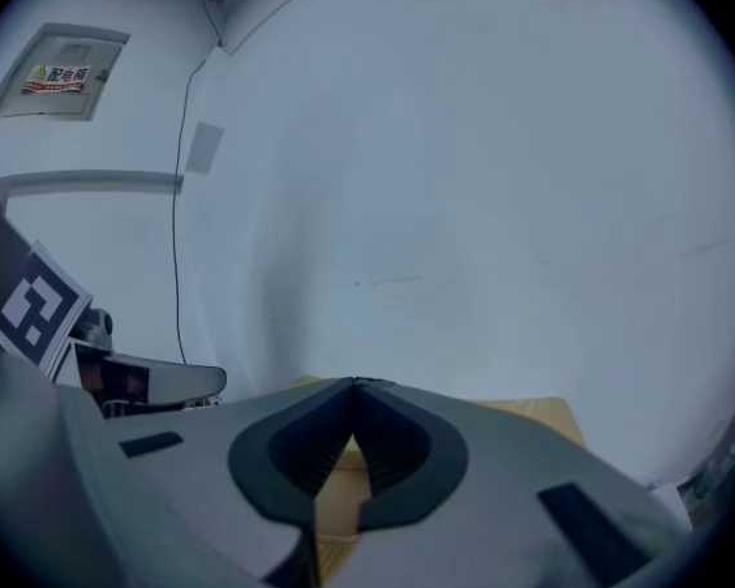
How far is point (196, 185) from where the picture was taken? 54.9 centimetres.
what depth is point (348, 211) at 36.0 centimetres.
Which is at less depth: point (259, 352) or point (396, 337)? Point (396, 337).
Quick one: how much further out is point (237, 218) than point (415, 370)? 13.8 centimetres.
